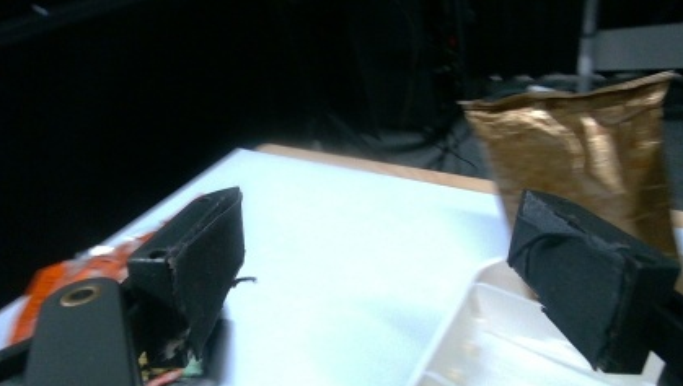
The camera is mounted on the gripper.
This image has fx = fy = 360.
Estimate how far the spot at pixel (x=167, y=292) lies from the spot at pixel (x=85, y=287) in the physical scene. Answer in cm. about 1.3 centimeters
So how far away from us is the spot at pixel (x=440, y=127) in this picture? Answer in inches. about 68.9 inches
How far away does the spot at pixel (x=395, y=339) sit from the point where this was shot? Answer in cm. about 30.3 centimeters
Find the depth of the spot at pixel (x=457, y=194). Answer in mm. about 430 millimeters
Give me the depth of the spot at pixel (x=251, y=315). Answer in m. about 0.372 meters
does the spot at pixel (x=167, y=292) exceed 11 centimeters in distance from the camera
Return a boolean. false
